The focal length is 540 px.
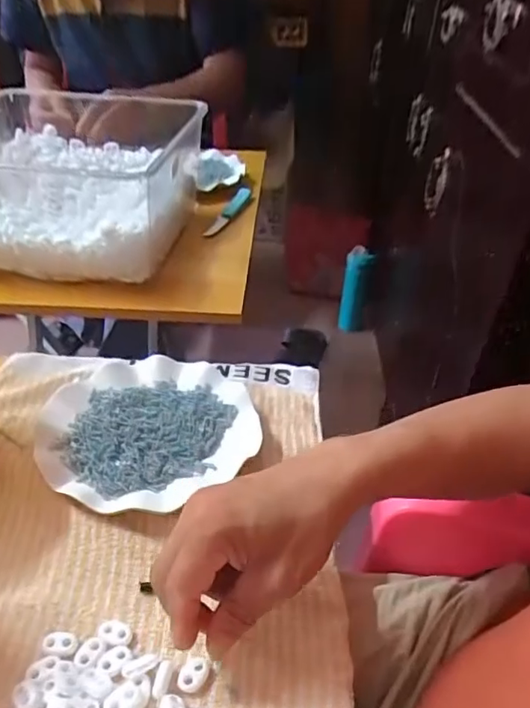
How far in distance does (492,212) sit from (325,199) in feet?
1.801

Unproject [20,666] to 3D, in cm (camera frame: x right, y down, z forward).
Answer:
(-15.5, 19.6, 30.9)

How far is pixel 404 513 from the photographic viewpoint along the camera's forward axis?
17.24 inches

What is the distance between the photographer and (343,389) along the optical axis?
5.507ft

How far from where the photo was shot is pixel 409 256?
1221 millimetres

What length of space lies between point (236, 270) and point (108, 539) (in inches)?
19.42

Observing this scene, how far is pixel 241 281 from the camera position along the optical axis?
775 mm

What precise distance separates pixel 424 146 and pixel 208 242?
0.585 metres

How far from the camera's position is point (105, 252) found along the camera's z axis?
2.176ft

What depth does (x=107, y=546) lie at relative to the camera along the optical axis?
377 millimetres

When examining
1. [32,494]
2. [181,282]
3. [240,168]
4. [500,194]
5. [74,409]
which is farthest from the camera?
[240,168]

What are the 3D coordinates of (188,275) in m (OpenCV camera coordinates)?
(-0.100, -0.094, 0.731)

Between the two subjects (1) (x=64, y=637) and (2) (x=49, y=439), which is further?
(2) (x=49, y=439)

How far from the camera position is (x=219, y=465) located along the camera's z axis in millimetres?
429

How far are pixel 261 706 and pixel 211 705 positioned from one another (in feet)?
0.099

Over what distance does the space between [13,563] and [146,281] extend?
0.378 metres

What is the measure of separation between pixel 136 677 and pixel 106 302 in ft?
1.525

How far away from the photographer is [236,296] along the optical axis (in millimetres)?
748

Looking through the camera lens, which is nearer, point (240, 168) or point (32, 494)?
point (32, 494)

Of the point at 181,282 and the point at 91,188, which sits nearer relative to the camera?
the point at 181,282

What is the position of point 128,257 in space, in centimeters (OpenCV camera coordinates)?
(-16.3, -10.7, 67.6)

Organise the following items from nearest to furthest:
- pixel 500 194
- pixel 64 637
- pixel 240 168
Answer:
pixel 64 637
pixel 500 194
pixel 240 168

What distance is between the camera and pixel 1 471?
43.8 cm
